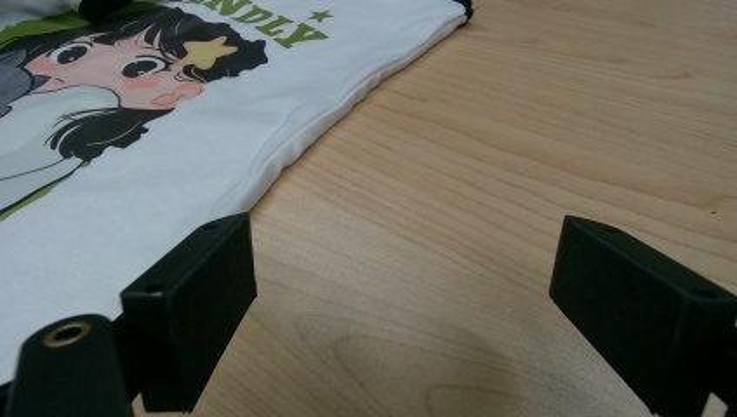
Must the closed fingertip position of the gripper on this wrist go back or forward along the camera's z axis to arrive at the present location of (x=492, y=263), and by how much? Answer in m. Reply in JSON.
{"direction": "forward", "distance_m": 0.021}

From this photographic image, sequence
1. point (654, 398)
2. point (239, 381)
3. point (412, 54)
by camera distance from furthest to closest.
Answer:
point (412, 54)
point (239, 381)
point (654, 398)

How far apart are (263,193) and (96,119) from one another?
0.322 feet

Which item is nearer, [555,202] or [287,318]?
[287,318]

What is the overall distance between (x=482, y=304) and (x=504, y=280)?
1.3 centimetres

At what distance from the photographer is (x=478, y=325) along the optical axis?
0.118 meters

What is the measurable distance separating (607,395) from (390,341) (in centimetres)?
6.2

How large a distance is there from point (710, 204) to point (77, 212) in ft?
0.810

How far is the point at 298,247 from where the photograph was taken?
138 millimetres

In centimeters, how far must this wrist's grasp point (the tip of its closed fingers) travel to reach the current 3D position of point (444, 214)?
4.1

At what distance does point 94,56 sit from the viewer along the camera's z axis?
21.6cm

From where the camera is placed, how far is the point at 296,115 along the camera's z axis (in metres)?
0.177

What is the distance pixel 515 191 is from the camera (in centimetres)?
15.5

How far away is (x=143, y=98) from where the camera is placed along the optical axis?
0.191m

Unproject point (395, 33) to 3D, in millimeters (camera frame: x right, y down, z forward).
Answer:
(17, -108, 235)

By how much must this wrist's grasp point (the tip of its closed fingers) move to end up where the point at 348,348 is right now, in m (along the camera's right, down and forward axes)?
(-0.015, 0.036, 0.002)

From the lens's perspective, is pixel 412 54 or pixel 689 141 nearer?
pixel 689 141

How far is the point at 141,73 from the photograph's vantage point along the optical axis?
0.206m

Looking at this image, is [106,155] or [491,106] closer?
[106,155]

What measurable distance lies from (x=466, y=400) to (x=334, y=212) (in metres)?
0.079

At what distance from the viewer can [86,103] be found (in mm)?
187

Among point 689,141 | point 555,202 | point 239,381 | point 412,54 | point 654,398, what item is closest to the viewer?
point 654,398

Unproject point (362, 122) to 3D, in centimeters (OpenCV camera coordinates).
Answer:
(-0.3, -4.2, 18.5)

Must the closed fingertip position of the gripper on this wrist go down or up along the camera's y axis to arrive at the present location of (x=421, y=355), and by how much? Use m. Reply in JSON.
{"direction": "down", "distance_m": 0.038}

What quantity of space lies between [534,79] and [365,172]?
119mm

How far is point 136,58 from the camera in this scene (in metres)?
0.218

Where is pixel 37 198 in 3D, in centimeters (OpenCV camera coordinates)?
(-12.9, -0.3, 14.6)
